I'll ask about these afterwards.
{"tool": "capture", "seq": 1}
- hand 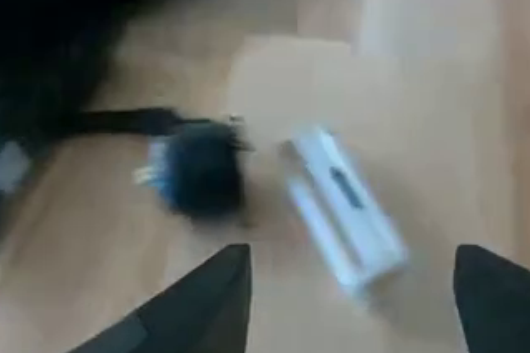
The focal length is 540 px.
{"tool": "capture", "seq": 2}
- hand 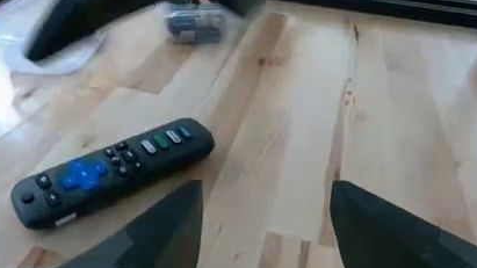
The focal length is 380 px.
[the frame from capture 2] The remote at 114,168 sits 253 millimeters from the camera.
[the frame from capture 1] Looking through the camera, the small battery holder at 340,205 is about 176 millimeters away.
